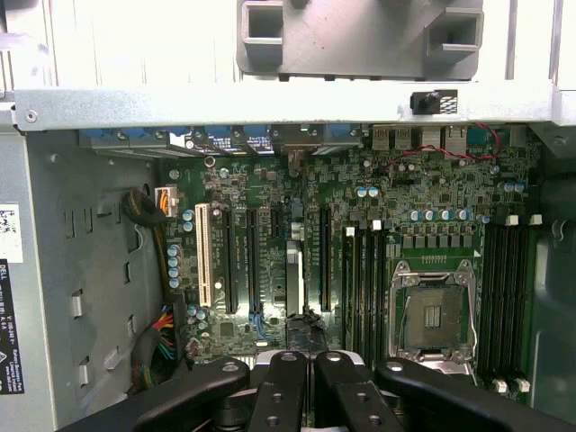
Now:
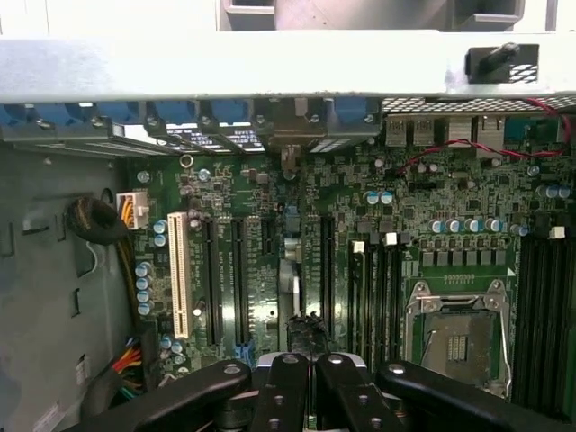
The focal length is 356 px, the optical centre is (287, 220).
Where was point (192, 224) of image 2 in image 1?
[214, 213]
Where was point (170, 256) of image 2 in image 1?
[196, 239]
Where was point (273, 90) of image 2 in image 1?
[287, 119]
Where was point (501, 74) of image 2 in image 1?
[434, 108]
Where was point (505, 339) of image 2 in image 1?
[472, 309]
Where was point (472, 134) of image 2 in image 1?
[440, 140]
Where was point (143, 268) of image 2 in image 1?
[174, 249]
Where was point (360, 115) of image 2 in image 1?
[346, 130]
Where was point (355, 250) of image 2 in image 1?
[347, 234]
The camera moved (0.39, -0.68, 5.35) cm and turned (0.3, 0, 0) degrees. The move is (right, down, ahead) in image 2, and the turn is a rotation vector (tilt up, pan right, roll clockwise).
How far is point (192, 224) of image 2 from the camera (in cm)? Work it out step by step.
Match in image 1: (214, 213)
Lens distortion: small
Corrected for the turn = (214, 213) rotated by (-0.3, 0, 0) degrees = (214, 215)
Parallax in x = 214 - 192 = 22 px
Pixels from centre = 214 - 287 = -73 px
Depth = (focal length × move right - pixels from centre × move ahead) / parallax = (356 × 0.39 - (-73) × 5.35) / 22 = (138.84 - (-390.55)) / 22 = 529.39 / 22 = 24.1 cm
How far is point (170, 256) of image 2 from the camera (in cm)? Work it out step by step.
Match in image 1: (196, 239)
Lens distortion: small
Corrected for the turn = (196, 239) rotated by (-0.3, 0, 0) degrees = (196, 241)
Parallax in x = 196 - 170 = 26 px
Pixels from centre = 196 - 287 = -91 px
Depth = (focal length × move right - pixels from centre × move ahead) / parallax = (356 × 0.39 - (-91) × 5.35) / 26 = (138.84 - (-486.85)) / 26 = 625.69 / 26 = 24.1 cm
